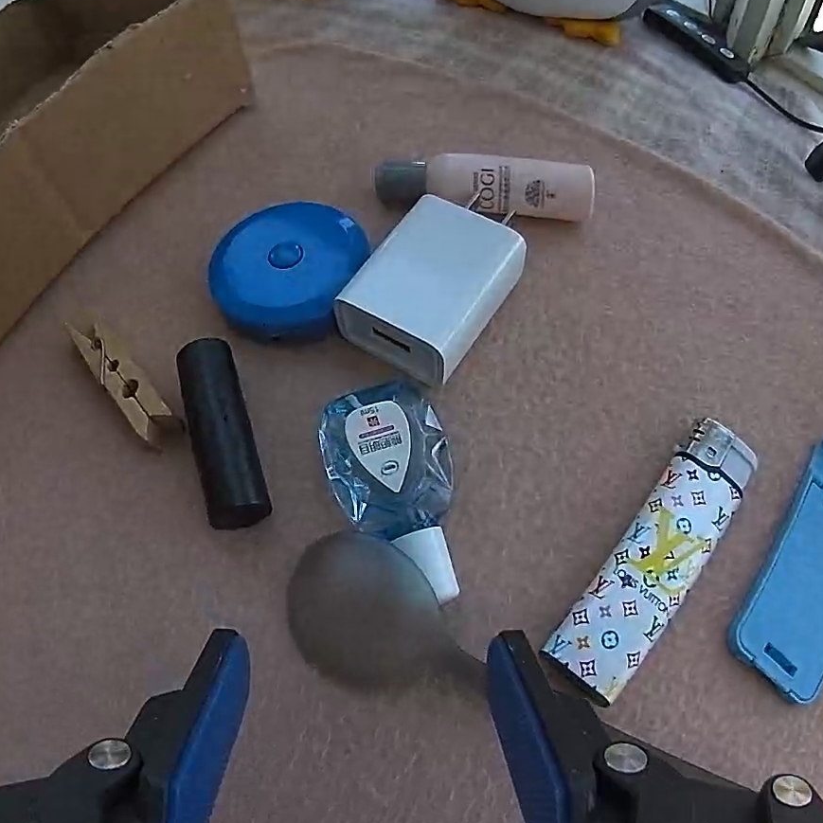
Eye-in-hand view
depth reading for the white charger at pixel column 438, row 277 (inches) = 6
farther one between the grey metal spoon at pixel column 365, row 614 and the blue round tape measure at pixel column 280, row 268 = blue round tape measure
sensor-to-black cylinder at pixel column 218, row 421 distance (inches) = 6
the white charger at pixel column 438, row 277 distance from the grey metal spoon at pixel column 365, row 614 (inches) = 3
